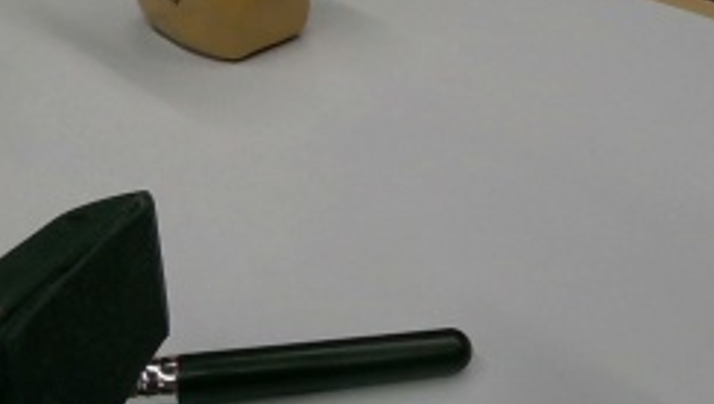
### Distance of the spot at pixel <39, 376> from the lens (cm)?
6.4 centimeters.

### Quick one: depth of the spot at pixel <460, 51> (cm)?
31.5 centimeters.

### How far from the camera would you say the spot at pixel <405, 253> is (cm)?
20.4 centimeters.

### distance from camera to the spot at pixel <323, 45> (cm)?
31.0 centimeters.

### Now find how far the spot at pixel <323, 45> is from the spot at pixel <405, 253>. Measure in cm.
14.4 centimeters.

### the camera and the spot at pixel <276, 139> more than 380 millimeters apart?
No.

